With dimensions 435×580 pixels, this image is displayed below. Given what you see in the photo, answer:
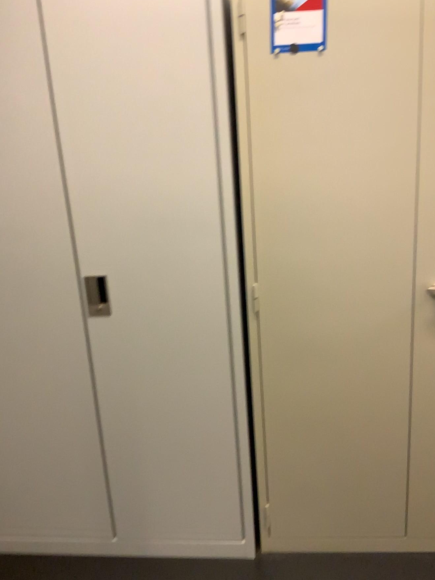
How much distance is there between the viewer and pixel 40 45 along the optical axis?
145cm

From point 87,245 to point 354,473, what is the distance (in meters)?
1.16

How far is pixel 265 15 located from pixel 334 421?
4.10 ft

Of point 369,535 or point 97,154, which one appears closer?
point 97,154

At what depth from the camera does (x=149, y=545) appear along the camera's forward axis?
1.89 m

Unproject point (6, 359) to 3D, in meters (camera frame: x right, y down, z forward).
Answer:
(-0.71, 0.23, 1.77)

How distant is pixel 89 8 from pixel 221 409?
49.7 inches

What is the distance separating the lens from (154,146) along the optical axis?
1507 mm

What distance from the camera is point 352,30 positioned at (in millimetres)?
1414

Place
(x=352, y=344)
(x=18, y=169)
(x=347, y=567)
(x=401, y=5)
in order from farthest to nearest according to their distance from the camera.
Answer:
1. (x=347, y=567)
2. (x=352, y=344)
3. (x=18, y=169)
4. (x=401, y=5)

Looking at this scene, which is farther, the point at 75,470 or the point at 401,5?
the point at 75,470

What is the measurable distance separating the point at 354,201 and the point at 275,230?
0.24m

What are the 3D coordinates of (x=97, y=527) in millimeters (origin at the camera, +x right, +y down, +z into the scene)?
(-431, 852, 1909)

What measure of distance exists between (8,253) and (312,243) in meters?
0.95

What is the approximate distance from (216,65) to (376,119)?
473 millimetres

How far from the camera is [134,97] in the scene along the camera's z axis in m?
1.47

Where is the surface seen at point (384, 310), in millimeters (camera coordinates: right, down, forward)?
(513, 61, 1633)

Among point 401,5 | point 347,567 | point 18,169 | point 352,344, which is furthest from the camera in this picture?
point 347,567

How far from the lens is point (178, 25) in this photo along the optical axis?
142 centimetres

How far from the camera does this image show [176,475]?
6.00ft

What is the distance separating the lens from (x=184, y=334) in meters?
1.68

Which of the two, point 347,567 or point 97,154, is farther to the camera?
point 347,567

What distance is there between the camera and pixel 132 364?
5.64ft
